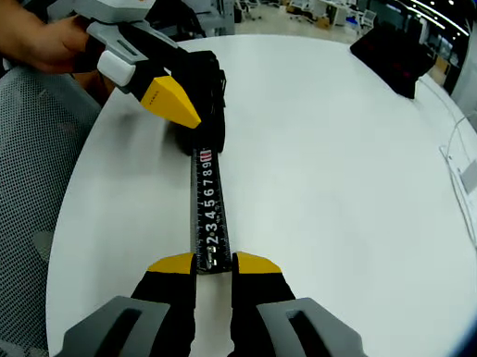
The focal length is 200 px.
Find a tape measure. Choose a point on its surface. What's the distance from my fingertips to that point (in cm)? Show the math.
Where the fingertips would meet: at (220, 244), depth ≈ 12.5 cm
Tape measure: at (210, 248), depth ≈ 11.5 cm
Ahead = object depth - fingertip depth = 11.5 - 12.5 = -1.0 cm
Right of the fingertips ≈ -0.7 cm
Down from the fingertips ≈ -0.3 cm
Straight-line distance = √(ahead² + right² + down²) = √((-1.0)² + (-0.7)² + (-0.3)²) = 1.3 cm
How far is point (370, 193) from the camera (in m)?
0.15
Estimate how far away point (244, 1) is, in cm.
349.9
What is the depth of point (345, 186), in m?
0.16
